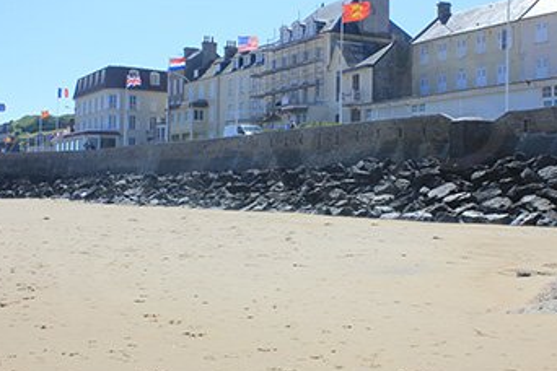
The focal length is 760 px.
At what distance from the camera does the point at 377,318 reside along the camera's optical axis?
7.74 metres

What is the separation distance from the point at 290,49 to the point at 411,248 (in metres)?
49.3

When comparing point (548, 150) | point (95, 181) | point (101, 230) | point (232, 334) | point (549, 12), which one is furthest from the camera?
point (95, 181)

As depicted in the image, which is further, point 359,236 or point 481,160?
point 481,160

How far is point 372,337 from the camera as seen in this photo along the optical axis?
271 inches

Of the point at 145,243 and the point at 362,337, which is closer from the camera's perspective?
the point at 362,337

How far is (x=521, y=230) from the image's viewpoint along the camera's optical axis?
16940mm

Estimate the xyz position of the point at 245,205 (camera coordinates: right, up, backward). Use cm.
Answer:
(-128, -78, -2978)

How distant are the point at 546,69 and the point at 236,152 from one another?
59.2ft

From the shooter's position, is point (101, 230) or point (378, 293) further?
point (101, 230)

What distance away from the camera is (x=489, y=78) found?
4537 cm

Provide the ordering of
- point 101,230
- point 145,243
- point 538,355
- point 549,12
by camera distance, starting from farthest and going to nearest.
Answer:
point 549,12
point 101,230
point 145,243
point 538,355

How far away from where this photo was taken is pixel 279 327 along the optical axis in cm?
737

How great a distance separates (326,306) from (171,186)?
105ft

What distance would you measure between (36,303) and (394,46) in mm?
44774

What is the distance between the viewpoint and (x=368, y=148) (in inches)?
1205

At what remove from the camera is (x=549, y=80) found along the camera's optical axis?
35544 mm

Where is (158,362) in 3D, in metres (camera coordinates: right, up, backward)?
(-0.95, -1.41, -6.21)

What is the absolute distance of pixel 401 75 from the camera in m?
51.3

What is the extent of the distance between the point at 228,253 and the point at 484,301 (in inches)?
246

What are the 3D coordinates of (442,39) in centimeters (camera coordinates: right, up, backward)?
(1070, 954, -4920)

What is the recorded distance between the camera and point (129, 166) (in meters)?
51.2

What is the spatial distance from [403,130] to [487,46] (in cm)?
1944
